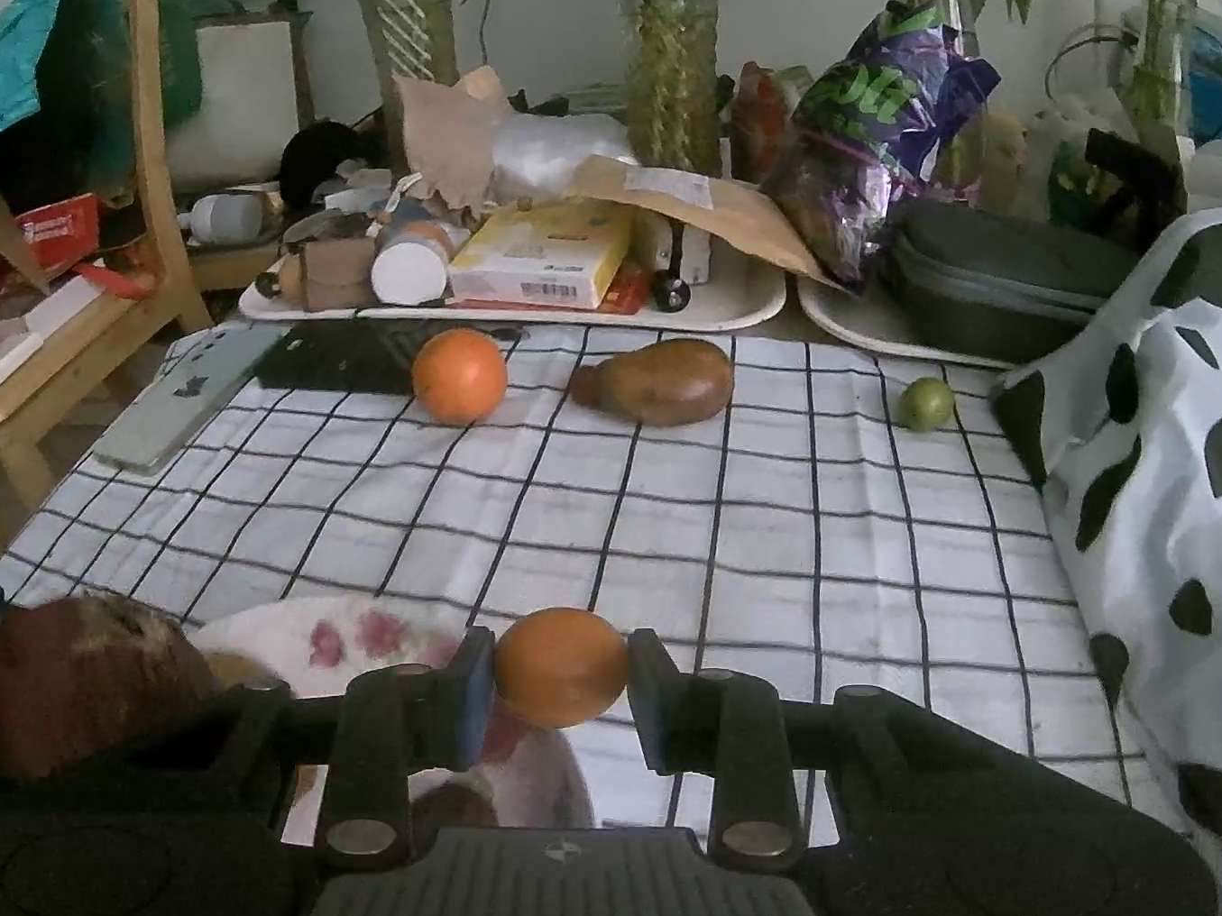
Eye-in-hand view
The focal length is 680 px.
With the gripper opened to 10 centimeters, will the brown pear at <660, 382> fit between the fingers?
yes
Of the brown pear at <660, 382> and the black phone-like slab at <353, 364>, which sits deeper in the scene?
black phone-like slab
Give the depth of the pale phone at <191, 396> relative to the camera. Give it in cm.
41.8
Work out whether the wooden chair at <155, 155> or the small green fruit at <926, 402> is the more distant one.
wooden chair
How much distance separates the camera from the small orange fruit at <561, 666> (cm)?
13.4
